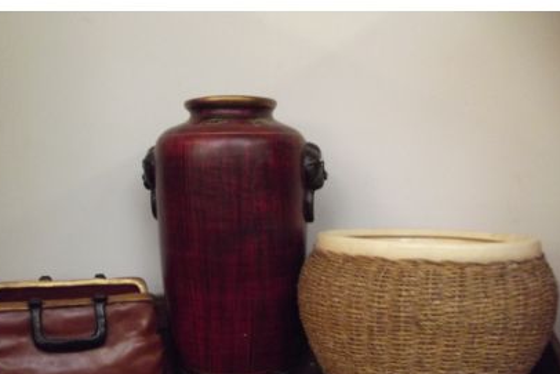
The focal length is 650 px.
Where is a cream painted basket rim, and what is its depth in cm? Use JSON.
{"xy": [429, 246], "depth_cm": 78.8}
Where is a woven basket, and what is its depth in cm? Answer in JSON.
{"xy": [426, 319], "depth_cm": 77.8}
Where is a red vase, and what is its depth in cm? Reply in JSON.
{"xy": [232, 240], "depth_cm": 88.0}
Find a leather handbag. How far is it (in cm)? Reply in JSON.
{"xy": [65, 347], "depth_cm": 88.4}
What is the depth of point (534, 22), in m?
1.048
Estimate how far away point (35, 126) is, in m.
1.071
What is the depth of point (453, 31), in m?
1.051
